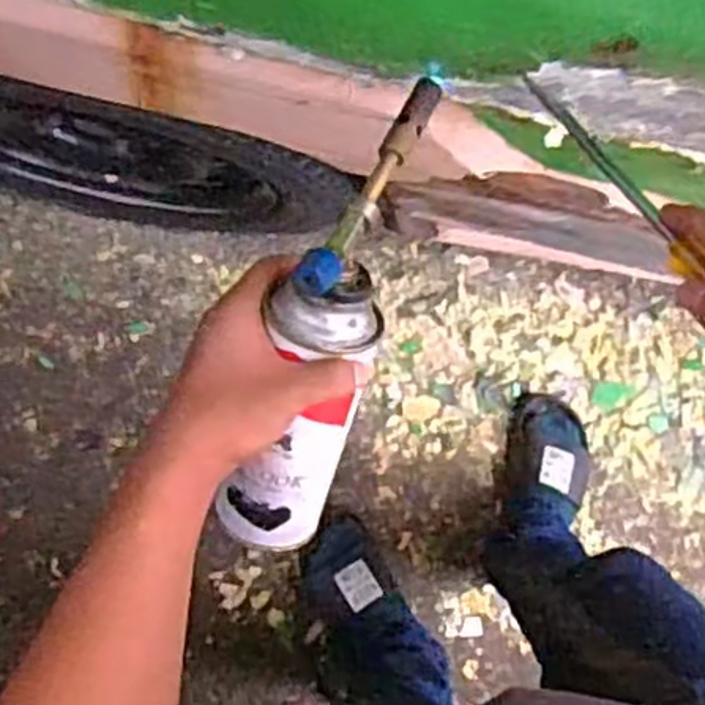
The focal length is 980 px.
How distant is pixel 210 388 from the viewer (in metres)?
0.49

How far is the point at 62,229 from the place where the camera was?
125.5cm

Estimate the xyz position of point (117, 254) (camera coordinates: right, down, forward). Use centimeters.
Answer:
(-30.7, -12.8, 127.1)

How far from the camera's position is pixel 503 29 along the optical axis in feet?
1.54

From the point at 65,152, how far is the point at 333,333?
0.69 meters

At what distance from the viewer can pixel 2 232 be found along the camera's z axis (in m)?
1.24

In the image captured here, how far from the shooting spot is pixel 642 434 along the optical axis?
1.32 metres

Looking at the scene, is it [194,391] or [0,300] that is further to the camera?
[0,300]

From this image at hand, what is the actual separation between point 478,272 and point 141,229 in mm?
448

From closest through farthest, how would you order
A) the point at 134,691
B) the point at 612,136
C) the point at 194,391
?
the point at 134,691 < the point at 194,391 < the point at 612,136

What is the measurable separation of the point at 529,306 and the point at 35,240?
2.140ft

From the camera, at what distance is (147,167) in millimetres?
1094

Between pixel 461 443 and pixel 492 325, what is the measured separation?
16.2 centimetres

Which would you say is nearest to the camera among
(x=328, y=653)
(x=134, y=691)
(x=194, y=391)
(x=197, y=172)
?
(x=134, y=691)

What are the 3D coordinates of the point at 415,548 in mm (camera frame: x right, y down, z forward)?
(82, 257, 1297)

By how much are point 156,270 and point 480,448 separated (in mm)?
486

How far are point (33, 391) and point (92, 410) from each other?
0.254 ft

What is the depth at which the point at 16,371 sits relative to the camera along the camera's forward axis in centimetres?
124.1

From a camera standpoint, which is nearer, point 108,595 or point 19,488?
point 108,595

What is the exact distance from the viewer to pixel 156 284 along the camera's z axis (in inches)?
50.15

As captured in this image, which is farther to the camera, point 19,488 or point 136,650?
point 19,488

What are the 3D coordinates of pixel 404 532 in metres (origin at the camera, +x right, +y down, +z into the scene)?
(0.067, 0.235, 1.291)

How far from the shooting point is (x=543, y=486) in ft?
4.16
